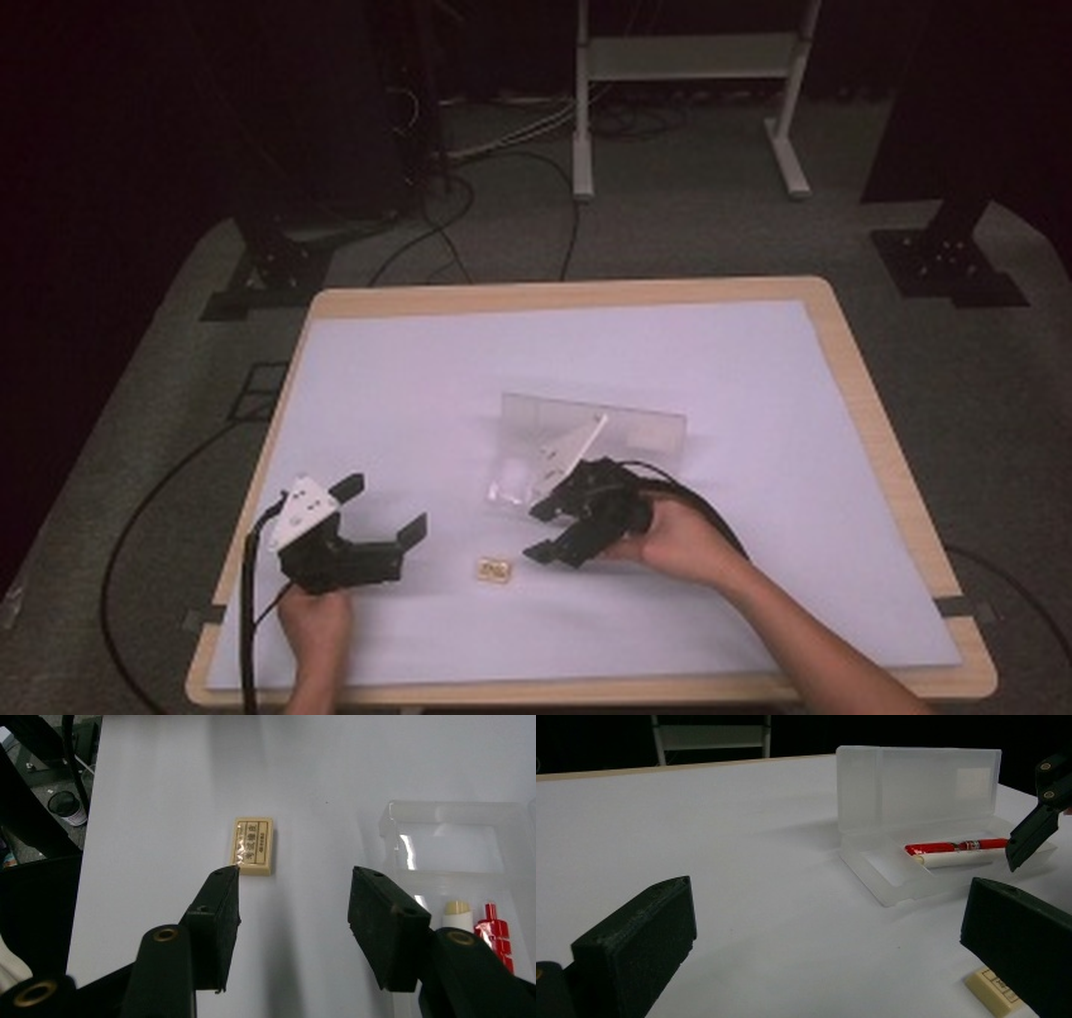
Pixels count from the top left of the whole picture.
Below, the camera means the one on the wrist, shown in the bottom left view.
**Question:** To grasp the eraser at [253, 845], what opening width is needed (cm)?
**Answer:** 2.3

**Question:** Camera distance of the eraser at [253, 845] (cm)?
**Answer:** 15.7

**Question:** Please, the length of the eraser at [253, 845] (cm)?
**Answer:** 3.4

